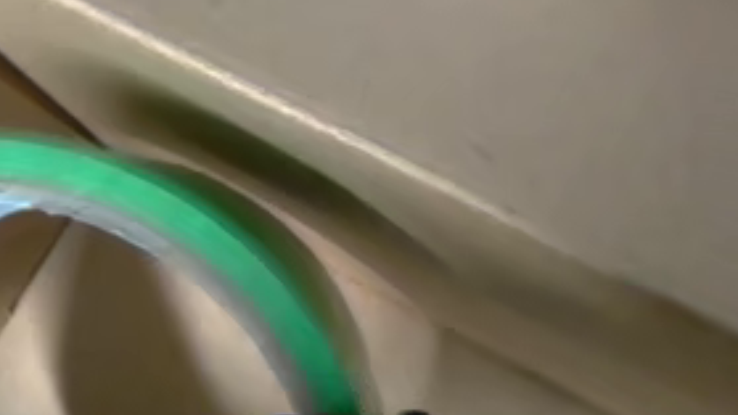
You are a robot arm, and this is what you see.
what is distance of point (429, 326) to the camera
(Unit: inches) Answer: Around 7.1 inches
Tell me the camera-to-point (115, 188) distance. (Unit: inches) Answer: Around 3.4 inches
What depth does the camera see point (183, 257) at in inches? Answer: Around 3.4 inches
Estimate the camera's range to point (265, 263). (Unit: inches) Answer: Around 3.4 inches
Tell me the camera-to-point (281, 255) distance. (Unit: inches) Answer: Around 3.5 inches
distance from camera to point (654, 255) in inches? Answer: Around 3.5 inches
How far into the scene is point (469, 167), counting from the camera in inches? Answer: Around 3.6 inches
